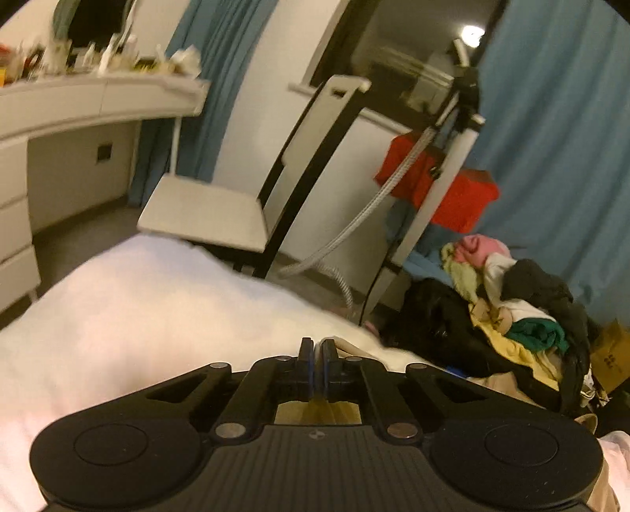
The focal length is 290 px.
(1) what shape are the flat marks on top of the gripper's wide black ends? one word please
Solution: round
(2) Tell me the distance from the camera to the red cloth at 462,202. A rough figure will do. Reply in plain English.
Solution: About 83 cm.
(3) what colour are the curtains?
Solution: the curtains are blue.
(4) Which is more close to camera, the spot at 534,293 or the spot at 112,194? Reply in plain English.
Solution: The spot at 534,293.
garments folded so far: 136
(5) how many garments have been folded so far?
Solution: 136 garments
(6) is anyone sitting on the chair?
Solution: no, it's empty
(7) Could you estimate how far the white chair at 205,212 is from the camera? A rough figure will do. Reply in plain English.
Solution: 90 cm.
